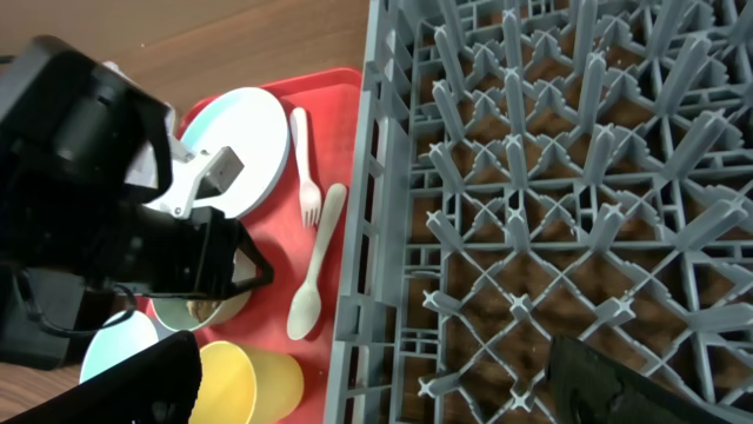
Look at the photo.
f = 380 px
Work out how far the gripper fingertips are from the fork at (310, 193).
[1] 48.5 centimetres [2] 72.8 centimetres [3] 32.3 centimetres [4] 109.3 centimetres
[3]
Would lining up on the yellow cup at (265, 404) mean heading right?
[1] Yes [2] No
[2]
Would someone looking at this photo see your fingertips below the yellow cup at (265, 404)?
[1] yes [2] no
[2]
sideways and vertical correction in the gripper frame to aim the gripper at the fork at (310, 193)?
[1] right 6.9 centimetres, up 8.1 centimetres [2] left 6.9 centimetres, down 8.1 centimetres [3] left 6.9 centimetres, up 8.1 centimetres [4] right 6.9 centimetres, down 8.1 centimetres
[2]
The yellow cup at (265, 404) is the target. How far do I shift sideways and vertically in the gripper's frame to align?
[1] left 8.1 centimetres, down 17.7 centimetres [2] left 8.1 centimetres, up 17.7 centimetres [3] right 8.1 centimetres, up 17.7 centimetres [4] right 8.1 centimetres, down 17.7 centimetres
[1]
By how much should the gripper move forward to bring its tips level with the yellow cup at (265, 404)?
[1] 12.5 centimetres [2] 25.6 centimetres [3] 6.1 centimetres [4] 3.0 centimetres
[1]
